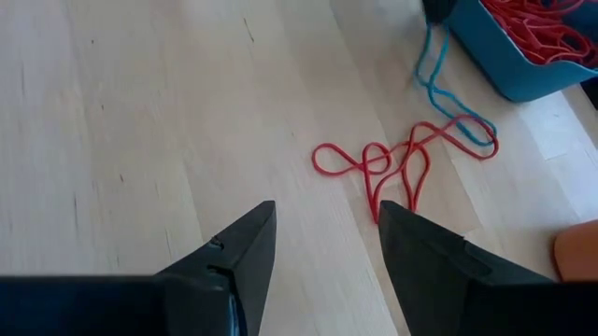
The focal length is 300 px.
Estimate the camera's range to pixel (563,39).
A: 921 mm
B: 493 mm
C: 264 mm
-> C
At what distance from the camera does pixel (233,194) appear?
A: 185 mm
B: 273 mm
-> A
Camera-wise, pixel (39,133) or pixel (462,42), which is closer?
A: pixel (462,42)
B: pixel (39,133)
-> B
